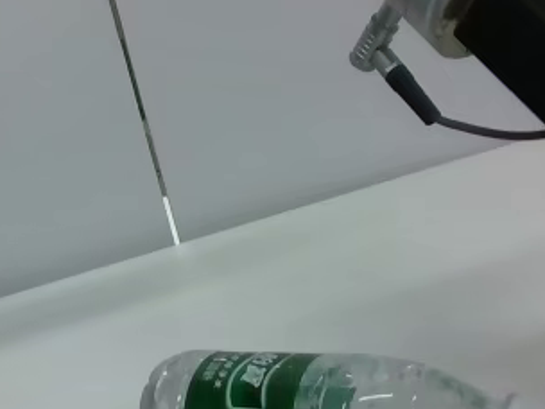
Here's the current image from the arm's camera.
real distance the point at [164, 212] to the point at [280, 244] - 12.1 cm
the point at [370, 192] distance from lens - 87.4 cm
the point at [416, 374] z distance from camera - 42.9 cm
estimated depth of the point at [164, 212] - 87.2 cm
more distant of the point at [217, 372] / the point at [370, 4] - the point at [370, 4]
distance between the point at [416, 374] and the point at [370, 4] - 49.0 cm
